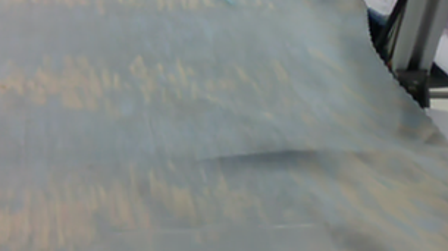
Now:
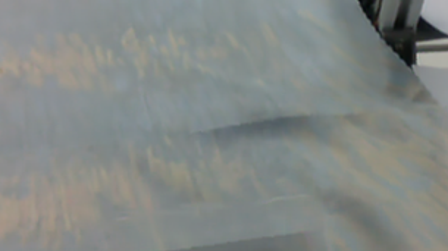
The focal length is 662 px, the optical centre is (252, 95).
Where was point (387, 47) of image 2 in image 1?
[400, 88]
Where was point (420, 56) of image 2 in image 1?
[433, 101]
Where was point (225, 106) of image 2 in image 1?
[232, 135]
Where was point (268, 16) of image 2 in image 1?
[278, 53]
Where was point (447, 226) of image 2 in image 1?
out of view
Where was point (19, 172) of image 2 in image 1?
[14, 187]
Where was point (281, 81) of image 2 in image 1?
[290, 115]
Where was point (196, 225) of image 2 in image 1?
out of view
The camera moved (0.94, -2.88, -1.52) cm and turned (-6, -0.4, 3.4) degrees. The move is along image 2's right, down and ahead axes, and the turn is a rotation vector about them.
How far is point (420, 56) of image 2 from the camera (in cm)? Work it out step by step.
Match in image 1: (433, 101)
Lens distortion: small
With the camera's turn undone = (433, 101) rotated by (6, 0.4, -3.4) degrees = (437, 20)
Parallax in y = 20 - 56 = -36 px
Pixels from centre = 20 - 95 = -75 px
Depth = (focal length * move down - pixels from centre * move ahead) / parallax = (662 * (-2.88) - (-75) * (-1.52)) / (-36) = (-1906.56 - 114) / (-36) = -2020.56 / (-36) = 56.1 cm
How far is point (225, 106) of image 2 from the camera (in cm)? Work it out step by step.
Match in image 1: (232, 135)
Lens distortion: small
With the camera's turn undone = (232, 135) rotated by (6, 0.4, -3.4) degrees = (237, 67)
Parallax in y = 67 - 106 = -39 px
Pixels from centre = 67 - 95 = -28 px
Depth = (focal length * move down - pixels from centre * move ahead) / parallax = (662 * (-2.88) - (-28) * (-1.52)) / (-39) = (-1906.56 - 42.56) / (-39) = -1949.12 / (-39) = 50.0 cm
